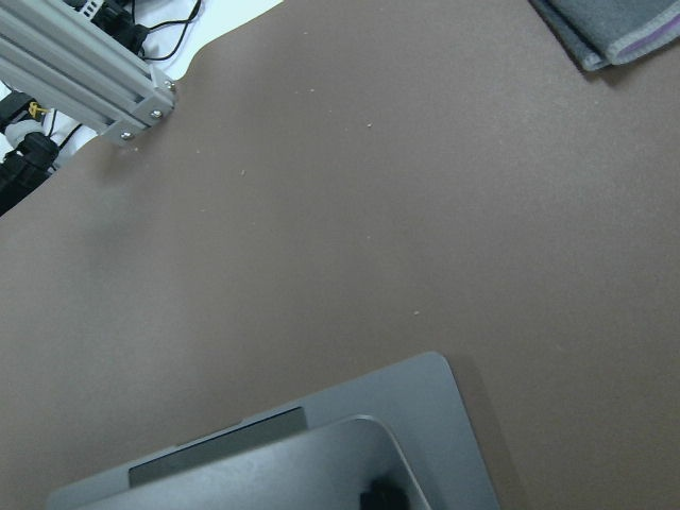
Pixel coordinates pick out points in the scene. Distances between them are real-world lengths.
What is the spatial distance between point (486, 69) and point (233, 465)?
0.864 ft

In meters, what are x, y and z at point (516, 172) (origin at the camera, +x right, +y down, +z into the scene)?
(0.094, -0.043, 0.262)

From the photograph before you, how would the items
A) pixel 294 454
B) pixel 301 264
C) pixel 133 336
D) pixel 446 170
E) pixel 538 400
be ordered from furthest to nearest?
pixel 133 336, pixel 301 264, pixel 446 170, pixel 294 454, pixel 538 400

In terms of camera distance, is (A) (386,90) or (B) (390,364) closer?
(B) (390,364)

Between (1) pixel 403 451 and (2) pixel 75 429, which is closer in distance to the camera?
(1) pixel 403 451

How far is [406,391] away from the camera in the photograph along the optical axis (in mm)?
250

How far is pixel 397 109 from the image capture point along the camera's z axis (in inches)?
12.04

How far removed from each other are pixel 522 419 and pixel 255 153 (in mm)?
241

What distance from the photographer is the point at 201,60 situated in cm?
40.1

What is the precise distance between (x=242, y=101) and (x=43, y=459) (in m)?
0.309

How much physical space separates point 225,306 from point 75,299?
0.156 metres

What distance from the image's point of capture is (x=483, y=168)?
271mm

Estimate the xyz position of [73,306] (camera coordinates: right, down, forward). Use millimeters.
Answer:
(-217, 43, 398)

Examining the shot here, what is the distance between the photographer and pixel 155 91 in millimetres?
382

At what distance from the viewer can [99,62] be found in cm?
34.2

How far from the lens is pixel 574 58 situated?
0.866ft

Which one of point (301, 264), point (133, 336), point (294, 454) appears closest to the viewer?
point (294, 454)

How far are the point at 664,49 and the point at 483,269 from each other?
0.463 feet

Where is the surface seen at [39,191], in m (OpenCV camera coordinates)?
(-0.284, -0.058, 0.462)

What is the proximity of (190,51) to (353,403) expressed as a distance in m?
0.492

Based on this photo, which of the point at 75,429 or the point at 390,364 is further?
the point at 75,429

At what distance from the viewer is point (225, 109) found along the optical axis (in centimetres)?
37.6

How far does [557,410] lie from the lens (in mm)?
225
